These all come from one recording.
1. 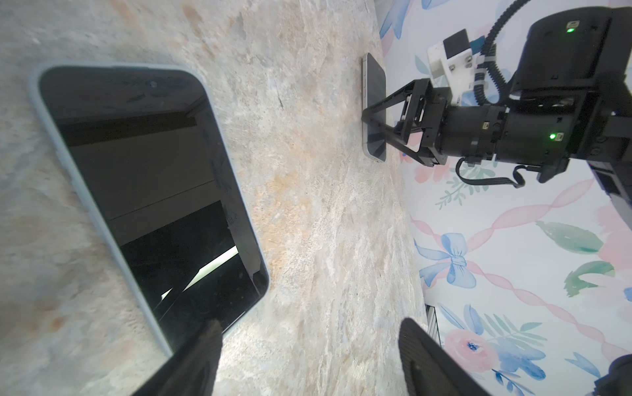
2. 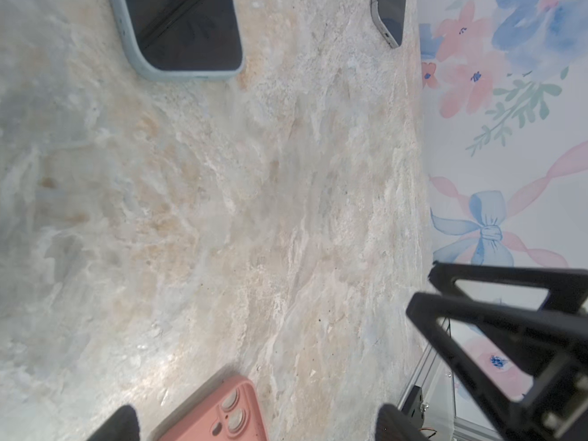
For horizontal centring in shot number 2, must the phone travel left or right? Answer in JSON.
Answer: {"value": "right"}
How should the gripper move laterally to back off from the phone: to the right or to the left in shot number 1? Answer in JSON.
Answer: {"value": "right"}
